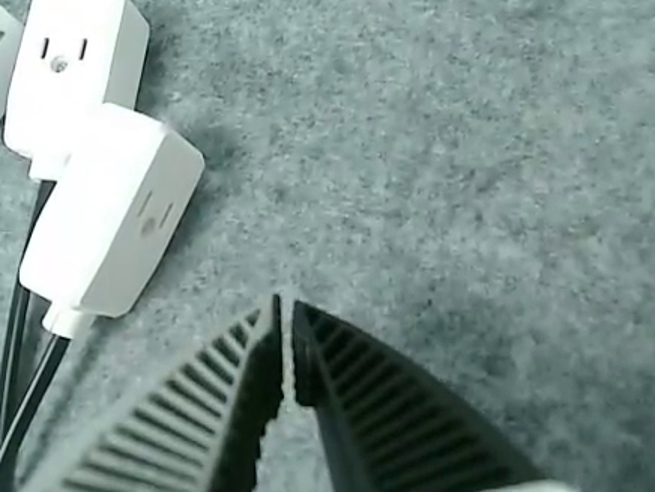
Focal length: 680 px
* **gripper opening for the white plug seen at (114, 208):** 31 mm
